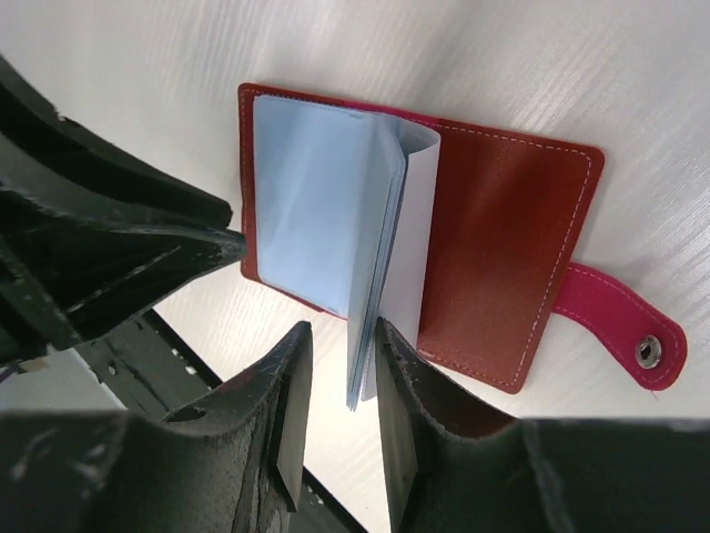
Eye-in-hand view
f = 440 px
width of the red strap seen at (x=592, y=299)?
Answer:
2.1 cm
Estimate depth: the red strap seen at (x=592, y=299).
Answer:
15.6 cm
